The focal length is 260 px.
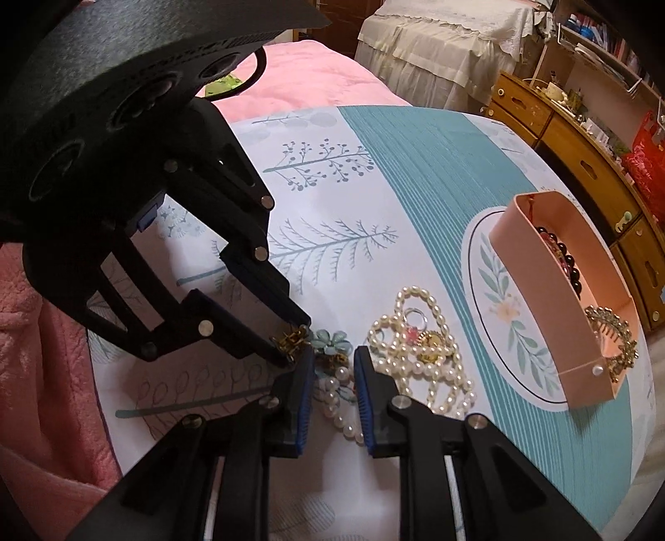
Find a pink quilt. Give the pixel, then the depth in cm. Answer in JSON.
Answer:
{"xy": [315, 79], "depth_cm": 65.7}

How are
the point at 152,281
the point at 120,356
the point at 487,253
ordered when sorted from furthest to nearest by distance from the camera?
1. the point at 487,253
2. the point at 120,356
3. the point at 152,281

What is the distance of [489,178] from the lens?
0.233 metres

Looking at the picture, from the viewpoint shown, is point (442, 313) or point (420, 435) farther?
point (442, 313)

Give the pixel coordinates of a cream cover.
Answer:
(449,45)

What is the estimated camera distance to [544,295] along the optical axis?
0.141 metres

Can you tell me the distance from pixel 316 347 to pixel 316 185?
13.7cm

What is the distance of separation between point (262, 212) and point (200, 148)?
0.155ft

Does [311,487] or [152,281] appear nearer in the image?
[152,281]

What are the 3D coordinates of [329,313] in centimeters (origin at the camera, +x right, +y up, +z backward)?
(-0.2, -1.6, -15.1)

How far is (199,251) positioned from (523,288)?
252 millimetres

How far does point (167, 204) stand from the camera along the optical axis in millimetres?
192

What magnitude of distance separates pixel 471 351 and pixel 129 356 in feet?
0.751

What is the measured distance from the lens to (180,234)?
17.5 cm

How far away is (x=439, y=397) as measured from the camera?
129 mm

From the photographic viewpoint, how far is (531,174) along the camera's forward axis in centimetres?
25.9

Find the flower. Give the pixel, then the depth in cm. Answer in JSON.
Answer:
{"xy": [331, 341], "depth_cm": 14.1}

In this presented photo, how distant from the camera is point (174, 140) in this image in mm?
81

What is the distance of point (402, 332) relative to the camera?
144 mm

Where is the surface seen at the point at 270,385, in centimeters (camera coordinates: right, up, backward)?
(-3.4, -5.4, -13.0)
